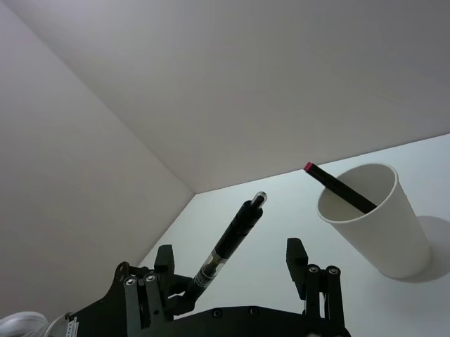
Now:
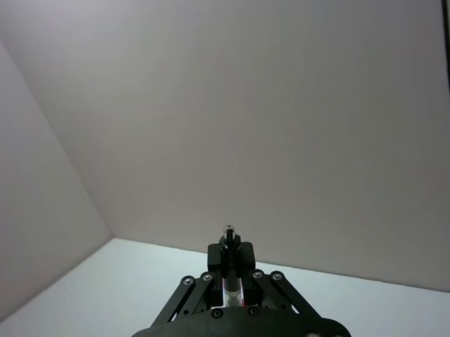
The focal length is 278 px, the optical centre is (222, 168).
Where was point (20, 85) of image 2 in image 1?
[64, 60]
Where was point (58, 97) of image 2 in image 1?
[97, 60]
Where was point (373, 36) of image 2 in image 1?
out of view
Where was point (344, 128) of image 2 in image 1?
out of view
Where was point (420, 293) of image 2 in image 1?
out of view
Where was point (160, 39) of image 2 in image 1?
out of view
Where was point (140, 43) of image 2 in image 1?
out of view
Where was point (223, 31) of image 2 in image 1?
out of view
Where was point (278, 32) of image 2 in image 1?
out of view
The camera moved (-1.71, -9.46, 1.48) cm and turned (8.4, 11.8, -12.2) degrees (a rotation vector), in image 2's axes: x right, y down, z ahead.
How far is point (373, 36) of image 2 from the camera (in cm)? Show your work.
Same point in image 1: out of view, so can't triangulate
Estimated depth: about 30.4 cm
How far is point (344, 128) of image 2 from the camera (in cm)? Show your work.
Same point in image 1: out of view, so can't triangulate
Estimated depth: about 37.3 cm
